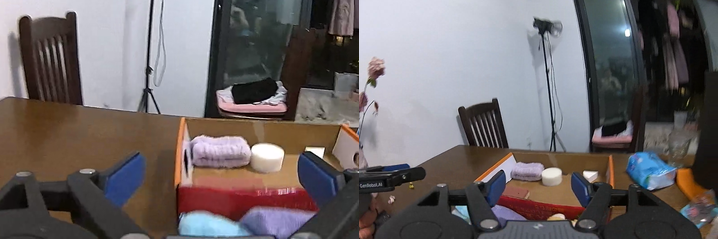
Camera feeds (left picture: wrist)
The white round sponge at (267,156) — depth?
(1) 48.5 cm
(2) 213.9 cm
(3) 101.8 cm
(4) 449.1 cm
1
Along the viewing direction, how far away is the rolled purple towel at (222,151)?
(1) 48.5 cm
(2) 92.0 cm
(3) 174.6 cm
1
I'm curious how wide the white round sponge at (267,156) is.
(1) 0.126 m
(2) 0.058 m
2
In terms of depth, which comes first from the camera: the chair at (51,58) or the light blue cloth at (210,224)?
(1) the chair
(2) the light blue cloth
2
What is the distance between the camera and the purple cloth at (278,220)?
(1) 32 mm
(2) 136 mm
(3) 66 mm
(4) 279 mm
4
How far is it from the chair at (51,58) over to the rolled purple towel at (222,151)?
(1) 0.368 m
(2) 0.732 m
2
